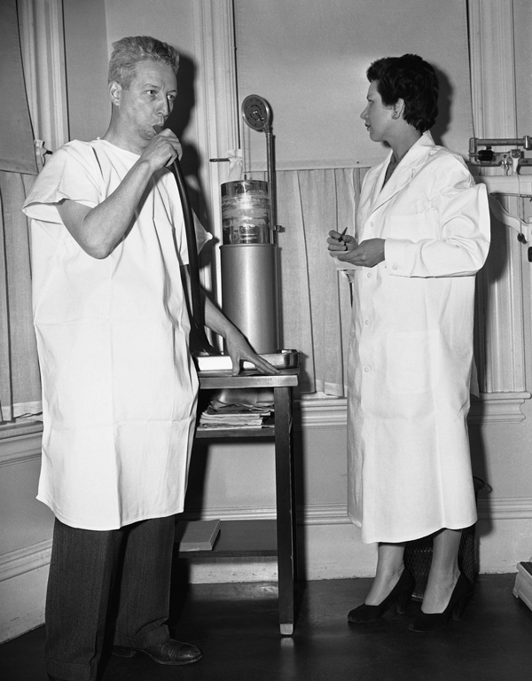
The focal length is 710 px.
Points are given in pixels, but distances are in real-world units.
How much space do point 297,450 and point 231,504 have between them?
335 millimetres

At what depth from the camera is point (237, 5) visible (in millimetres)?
2723

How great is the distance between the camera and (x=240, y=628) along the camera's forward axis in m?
2.31

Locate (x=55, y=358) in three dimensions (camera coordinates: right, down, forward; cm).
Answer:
(-54, 5, 181)

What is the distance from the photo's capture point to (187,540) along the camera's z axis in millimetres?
2326

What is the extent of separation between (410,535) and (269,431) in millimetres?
536

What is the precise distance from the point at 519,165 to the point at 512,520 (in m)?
1.38

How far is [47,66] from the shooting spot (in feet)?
7.99

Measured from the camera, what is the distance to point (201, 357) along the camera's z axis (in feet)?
7.37

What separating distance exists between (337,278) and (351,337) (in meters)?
0.46

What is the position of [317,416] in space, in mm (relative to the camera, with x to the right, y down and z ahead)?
(205, 300, 2787)

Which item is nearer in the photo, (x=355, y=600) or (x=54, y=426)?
(x=54, y=426)

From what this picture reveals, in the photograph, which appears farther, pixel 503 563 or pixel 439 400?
pixel 503 563

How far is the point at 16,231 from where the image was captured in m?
2.32

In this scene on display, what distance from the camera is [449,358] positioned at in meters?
2.15

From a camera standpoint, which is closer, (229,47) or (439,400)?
(439,400)

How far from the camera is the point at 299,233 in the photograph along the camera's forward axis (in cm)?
277

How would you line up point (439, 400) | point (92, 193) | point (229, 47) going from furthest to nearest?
point (229, 47)
point (439, 400)
point (92, 193)

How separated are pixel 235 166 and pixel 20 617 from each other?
5.77 ft

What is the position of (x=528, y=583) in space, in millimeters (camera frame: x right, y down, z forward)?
(888, 820, 2383)

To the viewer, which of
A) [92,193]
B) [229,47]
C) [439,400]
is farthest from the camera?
[229,47]

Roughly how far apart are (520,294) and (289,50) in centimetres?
131

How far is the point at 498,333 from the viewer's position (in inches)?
109
